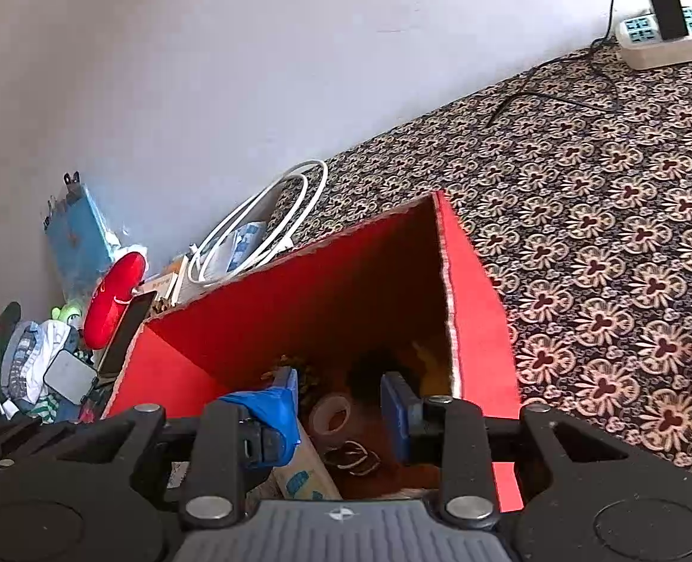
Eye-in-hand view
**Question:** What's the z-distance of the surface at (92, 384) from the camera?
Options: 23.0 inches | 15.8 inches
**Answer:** 23.0 inches

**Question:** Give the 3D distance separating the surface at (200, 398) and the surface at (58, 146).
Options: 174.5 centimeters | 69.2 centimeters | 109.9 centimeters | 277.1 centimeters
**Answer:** 69.2 centimeters

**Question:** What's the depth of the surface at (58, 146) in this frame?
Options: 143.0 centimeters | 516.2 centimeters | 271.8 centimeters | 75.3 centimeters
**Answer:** 75.3 centimeters

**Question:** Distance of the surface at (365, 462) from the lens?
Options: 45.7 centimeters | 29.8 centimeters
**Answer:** 29.8 centimeters

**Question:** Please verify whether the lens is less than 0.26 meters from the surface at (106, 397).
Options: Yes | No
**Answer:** No

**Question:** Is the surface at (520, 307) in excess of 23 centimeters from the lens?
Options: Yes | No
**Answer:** Yes

